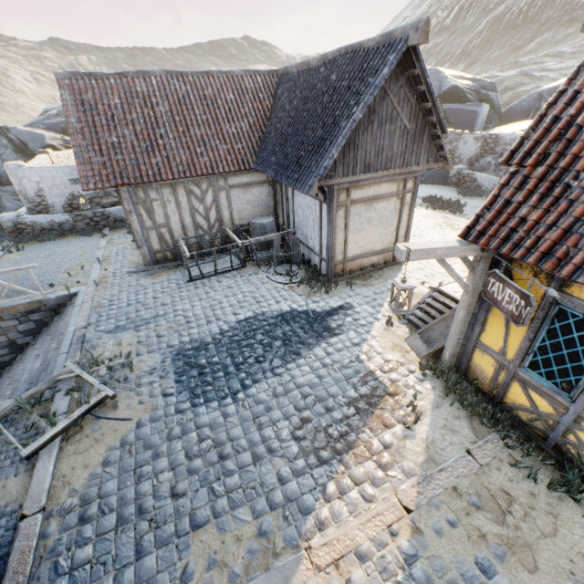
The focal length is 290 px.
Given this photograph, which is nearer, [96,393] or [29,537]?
[29,537]

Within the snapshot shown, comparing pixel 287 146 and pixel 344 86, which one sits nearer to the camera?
pixel 344 86

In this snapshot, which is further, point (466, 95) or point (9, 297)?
point (466, 95)

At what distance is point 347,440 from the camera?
194 inches

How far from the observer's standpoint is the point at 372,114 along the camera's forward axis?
285 inches

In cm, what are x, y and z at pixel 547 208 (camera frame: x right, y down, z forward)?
(336, -110, 385)

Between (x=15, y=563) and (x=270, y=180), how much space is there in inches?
431

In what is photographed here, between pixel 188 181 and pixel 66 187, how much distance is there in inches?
326

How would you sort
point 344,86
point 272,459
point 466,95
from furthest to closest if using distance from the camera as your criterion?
point 466,95
point 344,86
point 272,459

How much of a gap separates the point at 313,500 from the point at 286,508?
0.40 m

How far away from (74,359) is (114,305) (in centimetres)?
233

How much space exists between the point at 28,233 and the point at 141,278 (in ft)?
28.5

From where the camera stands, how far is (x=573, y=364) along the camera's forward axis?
3.98 meters

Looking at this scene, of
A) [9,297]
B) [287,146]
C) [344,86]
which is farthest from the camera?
[9,297]

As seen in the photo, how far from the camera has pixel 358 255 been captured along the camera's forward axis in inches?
362

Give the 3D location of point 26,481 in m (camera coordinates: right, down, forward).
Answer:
(-4.22, 3.01, 4.64)

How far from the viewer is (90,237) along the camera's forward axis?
13.8m

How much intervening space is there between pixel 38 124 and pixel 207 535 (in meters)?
31.4

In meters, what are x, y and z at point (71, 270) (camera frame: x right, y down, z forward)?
(-8.24, -0.80, 10.92)

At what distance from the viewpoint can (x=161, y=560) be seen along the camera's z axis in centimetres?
372

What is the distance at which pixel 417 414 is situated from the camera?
501 centimetres

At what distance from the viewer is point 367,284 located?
909 cm

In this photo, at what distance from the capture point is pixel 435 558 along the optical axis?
11.8ft
